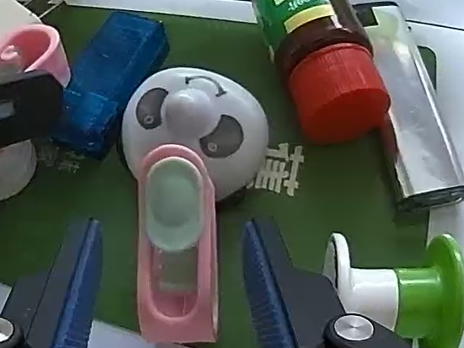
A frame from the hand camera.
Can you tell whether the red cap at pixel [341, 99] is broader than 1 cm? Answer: Yes
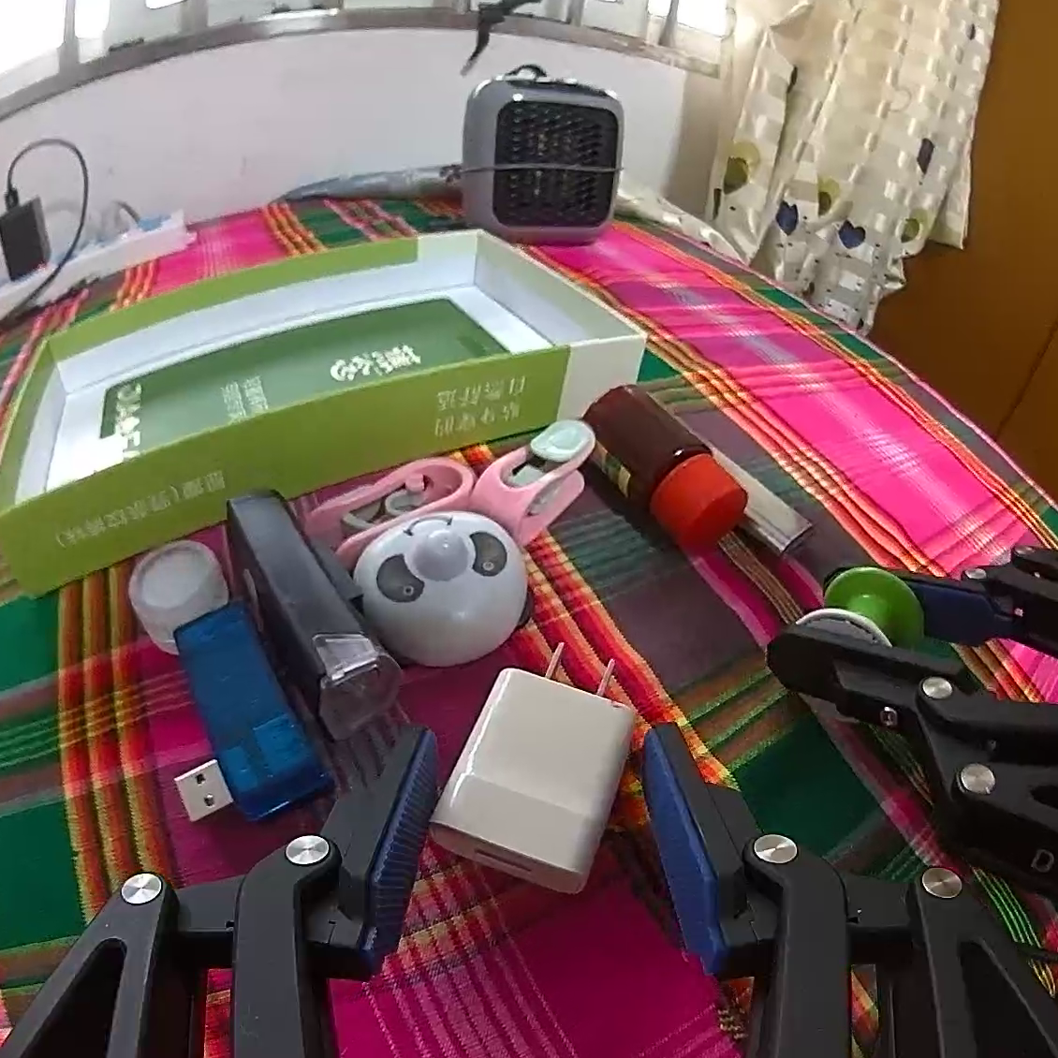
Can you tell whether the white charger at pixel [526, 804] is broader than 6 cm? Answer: No
